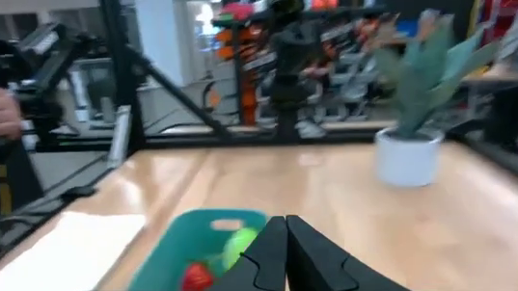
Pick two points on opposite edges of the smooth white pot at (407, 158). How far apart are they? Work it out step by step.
Physical size ≈ 7.7 cm
Opposite edges: (406, 186), (409, 140)
Apparent size = √((409 - 406)² + (186 - 140)²) = 46 px
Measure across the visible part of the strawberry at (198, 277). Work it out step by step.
Physical size ≈ 2.9 cm
Opposite edges: (183, 277), (213, 277)
Apparent size = 213 - 183 = 30 px
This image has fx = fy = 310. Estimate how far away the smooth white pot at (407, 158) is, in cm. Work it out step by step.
Distance = focal length × physical size / apparent size = 310 × 7.7 / 46 = 51.9 cm
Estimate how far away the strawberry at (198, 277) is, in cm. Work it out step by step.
Distance = focal length × physical size / apparent size = 310 × 2.9 / 30 = 30.0 cm
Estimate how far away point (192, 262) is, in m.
0.318
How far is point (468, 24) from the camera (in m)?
3.304
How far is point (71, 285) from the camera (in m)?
0.336
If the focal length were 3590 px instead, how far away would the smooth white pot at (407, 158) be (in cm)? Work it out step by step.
Distance = focal length × physical size / apparent size = 3590 × 7.7 / 46 = 600.9 cm
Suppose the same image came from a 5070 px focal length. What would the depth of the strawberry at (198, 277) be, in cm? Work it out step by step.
Distance = focal length × physical size / apparent size = 5070 × 2.9 / 30 = 490.1 cm
